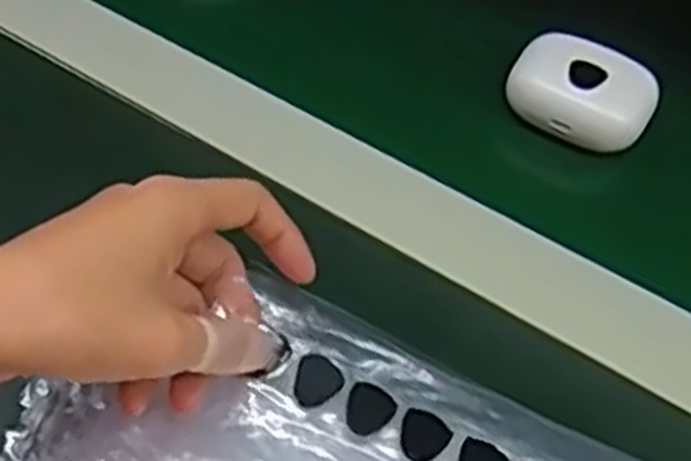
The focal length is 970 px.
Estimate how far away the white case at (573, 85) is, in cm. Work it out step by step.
Edges: (516, 60), (649, 122)
Physical size ≈ 6.3 cm
Size in the image = √((649 - 516)² + (122 - 60)²) = 147 px
Distance from the camera = focal length × physical size / size in the image = 970 × 6.3 / 147 = 41.6 cm
